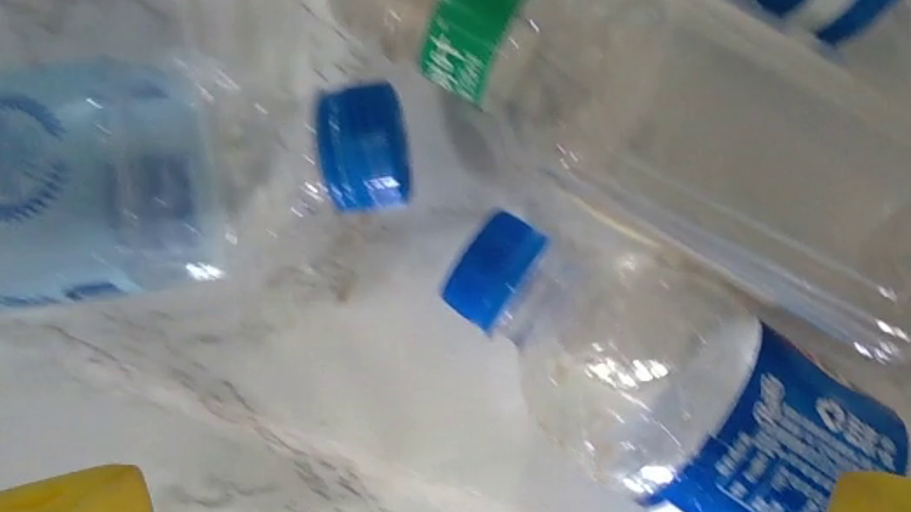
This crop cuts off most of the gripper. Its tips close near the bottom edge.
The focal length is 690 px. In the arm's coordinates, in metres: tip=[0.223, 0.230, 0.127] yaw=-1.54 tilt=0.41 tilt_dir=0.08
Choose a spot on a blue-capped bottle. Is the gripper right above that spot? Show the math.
Blue-capped bottle: at (679, 427)
Going straight down, the gripper lands at: (501, 353)
Error right in the picture ~ 0.041 m
Error up in the picture ~ -0.007 m
Picture right, in the arm's axes = (cos(yaw), sin(yaw)) = (cos(-1.54), sin(-1.54)) = (0.031, -1.000)
Picture up, in the arm's axes = (-sin(yaw), cos(yaw)) = (1.000, 0.031)
Move = error right * picture right + error up * picture up = 0.041 * (0.031, -1.000) + (-0.007) * (1.000, 0.031) = (-0.006, -0.041) m
New position = tip + move = (0.223, 0.230) + (-0.006, -0.041) = (0.217, 0.189) m
Length of the move = sqrt((-0.006)**2 + (-0.041)**2) = 0.041 m
Lined up (within 0.02 m)? 0.041 >= 0.02, so no
